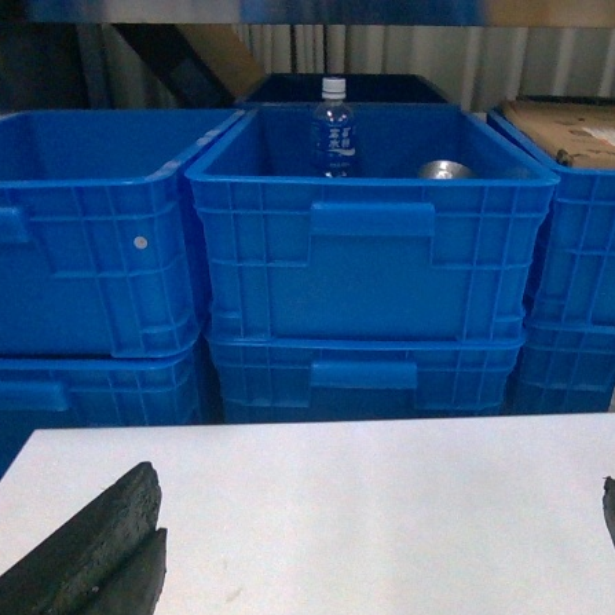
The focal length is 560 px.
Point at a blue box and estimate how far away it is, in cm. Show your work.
Pixel: (387, 253)
Edge pixels: (204, 222), (540, 222)
Apparent size = 540 - 204 = 336 px
Real size ≈ 28.7 cm
Depth = focal length · real size / apparent size = 560 · 28.7 / 336 = 47.8 cm
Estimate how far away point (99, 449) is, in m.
0.482
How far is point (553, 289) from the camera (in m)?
0.552
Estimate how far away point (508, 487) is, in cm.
44.4
